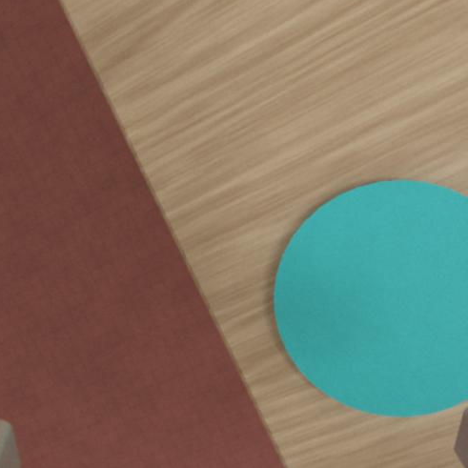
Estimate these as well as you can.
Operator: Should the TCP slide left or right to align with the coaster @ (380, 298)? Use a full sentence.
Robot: The lateral correction needed for the coaster @ (380, 298) is to the right.
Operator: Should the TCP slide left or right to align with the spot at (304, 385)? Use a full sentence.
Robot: The lateral correction needed for the spot at (304, 385) is to the right.
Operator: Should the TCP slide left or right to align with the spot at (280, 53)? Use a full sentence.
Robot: The lateral correction needed for the spot at (280, 53) is to the right.
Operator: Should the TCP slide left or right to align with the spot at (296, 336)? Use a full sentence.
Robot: The lateral correction needed for the spot at (296, 336) is to the right.
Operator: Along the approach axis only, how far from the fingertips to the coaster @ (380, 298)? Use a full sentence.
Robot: The forward offset of the coaster @ (380, 298) from the gripper's fingertips along the tool axis is 0.086 metres.
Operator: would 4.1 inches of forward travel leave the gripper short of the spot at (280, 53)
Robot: yep
